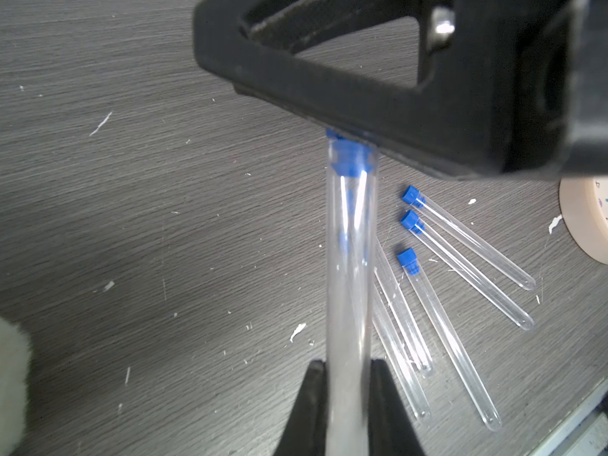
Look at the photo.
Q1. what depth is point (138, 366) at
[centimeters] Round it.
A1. Approximately 20cm

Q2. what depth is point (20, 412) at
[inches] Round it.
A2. Approximately 7in

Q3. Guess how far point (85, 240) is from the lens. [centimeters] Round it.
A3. Approximately 22cm

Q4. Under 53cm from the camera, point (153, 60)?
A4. Yes

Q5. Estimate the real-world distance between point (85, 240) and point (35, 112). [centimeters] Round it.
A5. Approximately 10cm

